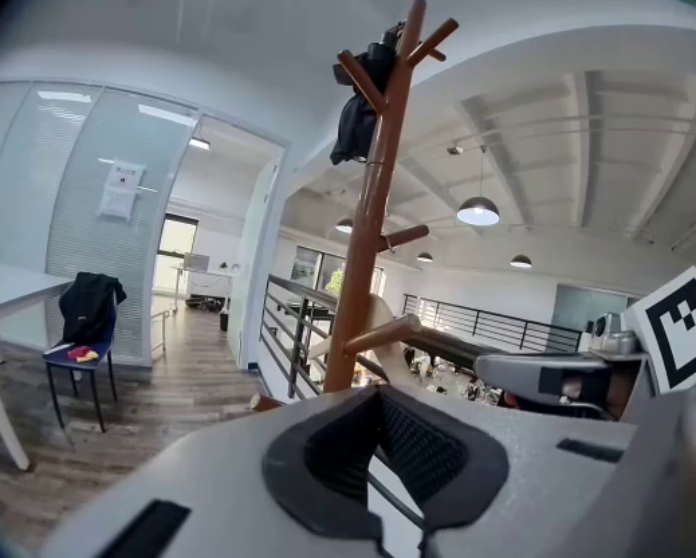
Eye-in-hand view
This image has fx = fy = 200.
Point (498, 317) — depth? No need to be exact.

15 feet

Point (545, 264) — depth? No need to be exact.

12 feet

Point (268, 340) — depth? No need to be exact.

8 feet

Point (229, 208) — depth? No need to be exact.

12 feet

